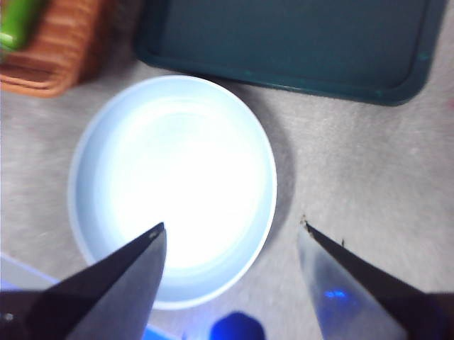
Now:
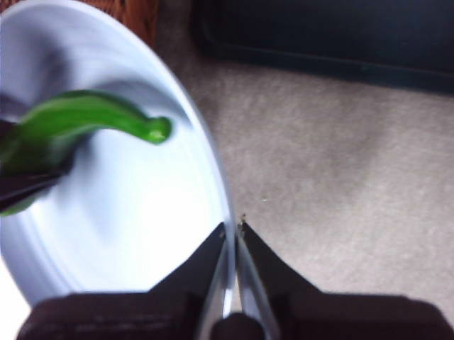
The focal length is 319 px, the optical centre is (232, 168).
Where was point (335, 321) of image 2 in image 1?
on the gripper
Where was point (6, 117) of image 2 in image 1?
out of view
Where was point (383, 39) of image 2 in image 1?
[259, 55]
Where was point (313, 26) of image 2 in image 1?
[217, 45]
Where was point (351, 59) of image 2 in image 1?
[240, 67]
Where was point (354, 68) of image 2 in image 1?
[241, 73]
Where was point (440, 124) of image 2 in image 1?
[294, 109]
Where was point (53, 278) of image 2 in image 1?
out of view
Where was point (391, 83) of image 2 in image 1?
[264, 82]
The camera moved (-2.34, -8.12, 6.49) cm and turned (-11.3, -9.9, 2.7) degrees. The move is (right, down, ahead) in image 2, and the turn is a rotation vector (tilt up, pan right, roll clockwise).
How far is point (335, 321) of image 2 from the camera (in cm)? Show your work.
Same point in image 1: it moves with the camera, so can't triangulate
Depth ≈ 5.3 cm
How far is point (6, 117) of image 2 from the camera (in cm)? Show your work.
Same point in image 1: out of view, so can't triangulate
Depth ≈ 18.2 cm
